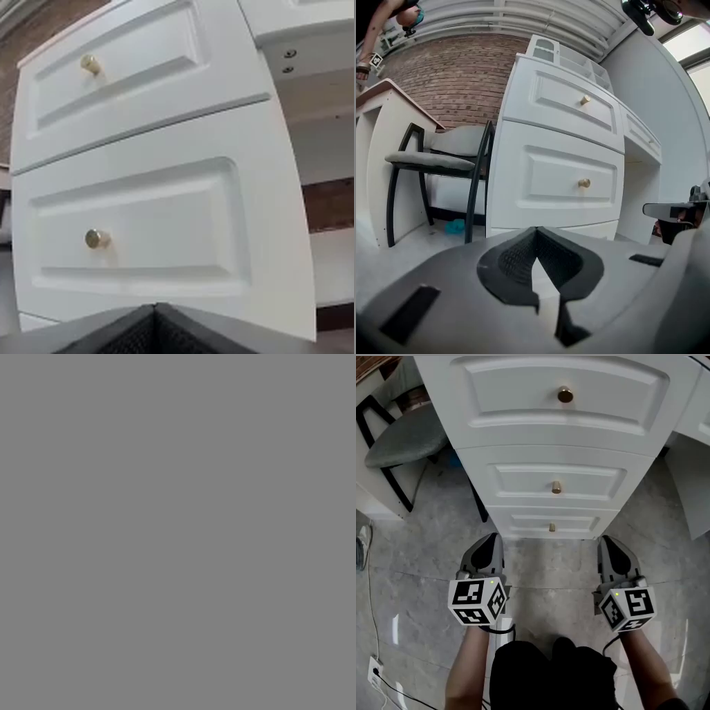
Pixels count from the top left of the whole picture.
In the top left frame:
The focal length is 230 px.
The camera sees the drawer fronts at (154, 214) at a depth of 22.4 cm.
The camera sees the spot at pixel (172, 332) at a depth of 8.4 cm.
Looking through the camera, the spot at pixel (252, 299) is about 17.7 cm away.
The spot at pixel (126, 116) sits 25.2 cm from the camera.
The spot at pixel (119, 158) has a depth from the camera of 24.9 cm.
